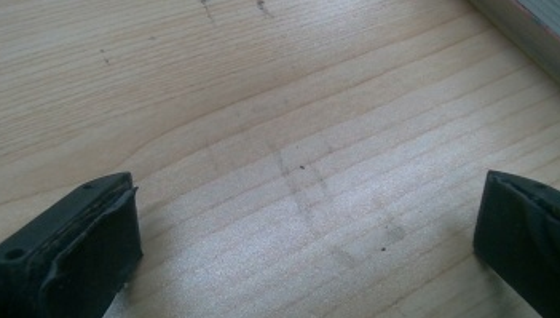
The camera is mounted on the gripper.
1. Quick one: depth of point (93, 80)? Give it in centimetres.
12.1
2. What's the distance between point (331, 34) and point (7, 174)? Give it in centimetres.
12.0
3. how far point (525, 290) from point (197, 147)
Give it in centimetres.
9.2
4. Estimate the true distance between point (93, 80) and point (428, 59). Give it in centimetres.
12.1
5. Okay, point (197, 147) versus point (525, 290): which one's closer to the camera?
point (525, 290)
